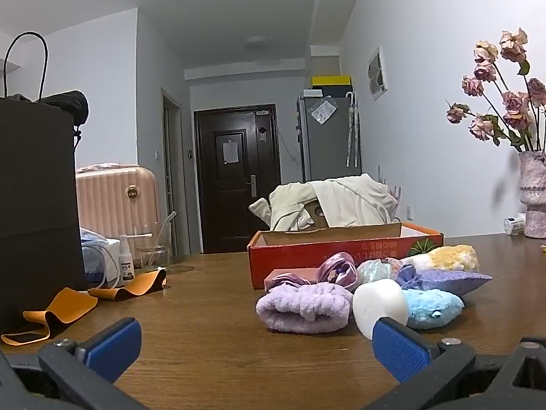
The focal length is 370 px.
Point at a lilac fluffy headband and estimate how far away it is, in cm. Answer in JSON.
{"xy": [302, 310], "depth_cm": 37.7}
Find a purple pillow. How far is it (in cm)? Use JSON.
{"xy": [449, 281], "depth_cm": 40.1}
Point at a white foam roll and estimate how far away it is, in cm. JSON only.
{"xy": [381, 306], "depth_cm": 33.8}
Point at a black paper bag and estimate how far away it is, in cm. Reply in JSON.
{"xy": [2, 207], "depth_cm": 39.9}
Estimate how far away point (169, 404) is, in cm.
25.9
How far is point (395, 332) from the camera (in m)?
0.12
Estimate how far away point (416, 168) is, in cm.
200.1
